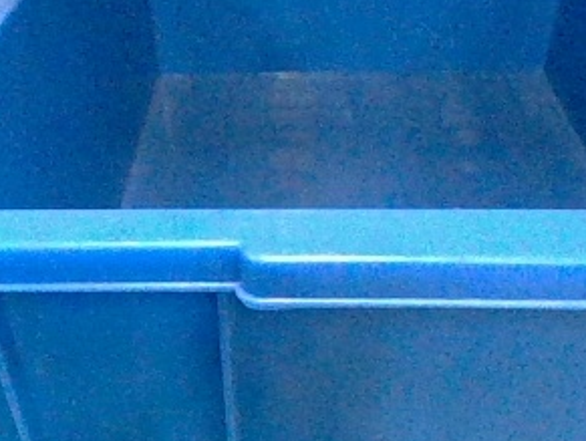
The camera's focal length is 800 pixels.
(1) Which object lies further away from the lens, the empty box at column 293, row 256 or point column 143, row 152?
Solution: Point column 143, row 152.
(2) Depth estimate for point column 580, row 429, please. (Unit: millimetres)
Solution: 239 mm.
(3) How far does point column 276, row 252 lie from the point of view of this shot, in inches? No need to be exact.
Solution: 7 in.
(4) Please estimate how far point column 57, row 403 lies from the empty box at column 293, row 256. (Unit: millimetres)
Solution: 101 mm.
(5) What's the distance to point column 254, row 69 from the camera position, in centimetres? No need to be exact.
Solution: 67 cm.
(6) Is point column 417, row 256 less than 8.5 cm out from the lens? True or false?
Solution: False.
